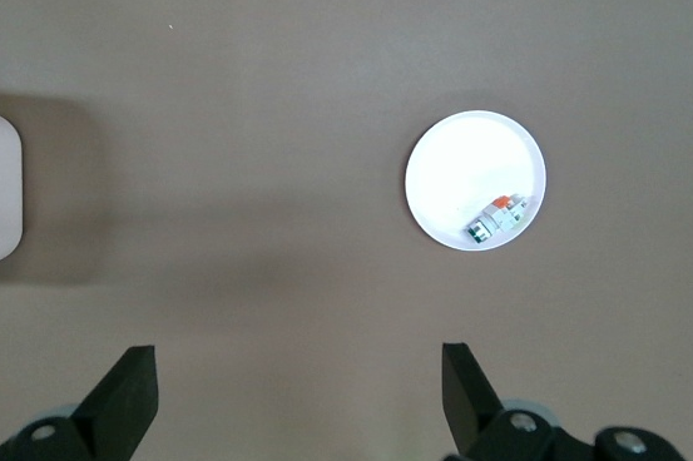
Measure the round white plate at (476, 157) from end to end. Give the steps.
Real size ≈ 18.5 cm
Opposite edges: (425, 231), (525, 131)
Size in the image = √((525 − 425)² + (231 − 131)²) = 141 px
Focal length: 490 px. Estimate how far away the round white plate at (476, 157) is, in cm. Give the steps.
Distance = focal length × real size ÷ size in the image = 490 × 18.5 ÷ 141 = 64.3 cm
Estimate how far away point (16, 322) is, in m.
0.67
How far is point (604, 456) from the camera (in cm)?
9.3
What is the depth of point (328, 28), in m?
0.63
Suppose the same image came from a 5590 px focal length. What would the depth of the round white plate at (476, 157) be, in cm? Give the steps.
Distance = focal length × real size ÷ size in the image = 5590 × 18.5 ÷ 141 = 733.4 cm
